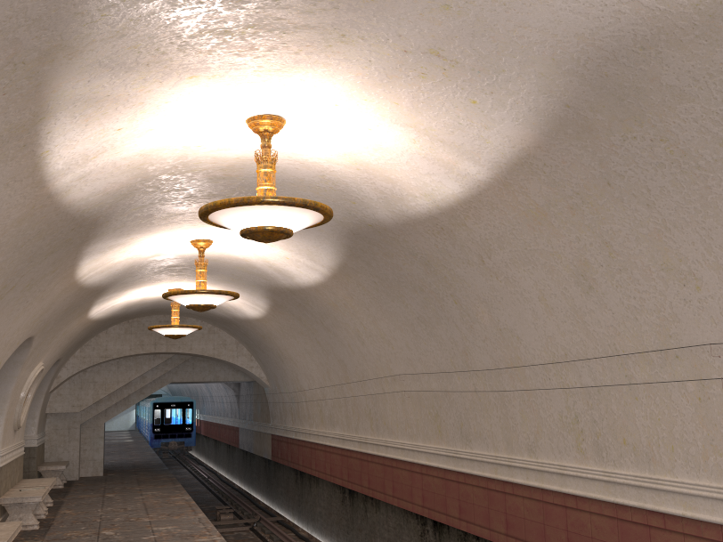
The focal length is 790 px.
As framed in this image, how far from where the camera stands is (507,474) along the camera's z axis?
8235 mm

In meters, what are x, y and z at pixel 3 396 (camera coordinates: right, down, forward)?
(-5.52, 1.93, 12.26)

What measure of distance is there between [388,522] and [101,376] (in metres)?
10.5

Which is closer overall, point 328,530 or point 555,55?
point 555,55

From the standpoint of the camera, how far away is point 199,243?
34.5ft

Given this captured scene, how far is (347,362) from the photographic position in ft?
42.8

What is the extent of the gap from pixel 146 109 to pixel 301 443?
1310cm

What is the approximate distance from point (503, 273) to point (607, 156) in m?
2.30

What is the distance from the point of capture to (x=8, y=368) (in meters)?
12.1

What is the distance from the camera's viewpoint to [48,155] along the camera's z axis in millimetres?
5218

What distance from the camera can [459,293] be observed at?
26.6 ft

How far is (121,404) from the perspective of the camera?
70.2 feet

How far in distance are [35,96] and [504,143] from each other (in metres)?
3.03

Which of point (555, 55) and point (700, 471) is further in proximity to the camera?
point (700, 471)

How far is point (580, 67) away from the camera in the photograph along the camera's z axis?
14.4 feet

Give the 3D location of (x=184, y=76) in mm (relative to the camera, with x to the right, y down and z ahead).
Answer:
(-1105, -1220, 4953)

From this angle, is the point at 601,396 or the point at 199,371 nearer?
the point at 601,396

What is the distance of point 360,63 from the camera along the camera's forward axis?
16.5 ft

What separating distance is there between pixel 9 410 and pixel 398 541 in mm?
6431

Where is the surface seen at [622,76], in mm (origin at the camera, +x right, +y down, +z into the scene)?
(1433, -1069, 4303)

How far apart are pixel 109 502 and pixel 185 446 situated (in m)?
23.5

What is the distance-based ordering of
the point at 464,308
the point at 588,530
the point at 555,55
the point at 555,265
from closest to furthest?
1. the point at 555,55
2. the point at 555,265
3. the point at 588,530
4. the point at 464,308

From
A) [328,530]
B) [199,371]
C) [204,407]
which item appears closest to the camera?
[328,530]
